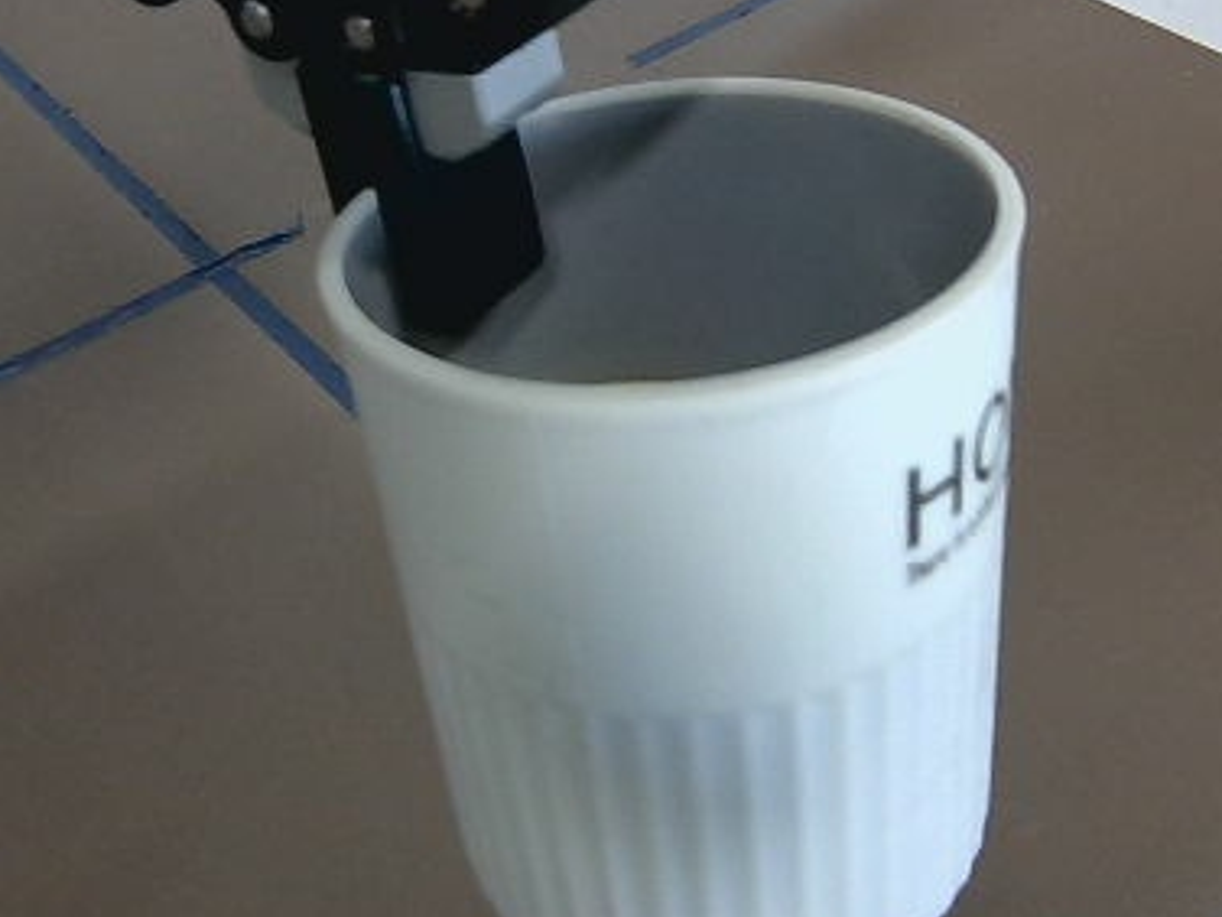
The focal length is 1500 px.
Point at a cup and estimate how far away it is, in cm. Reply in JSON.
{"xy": [690, 495], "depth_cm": 18.4}
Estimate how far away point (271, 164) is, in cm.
61.9
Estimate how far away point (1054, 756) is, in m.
0.405
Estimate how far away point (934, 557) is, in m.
0.202
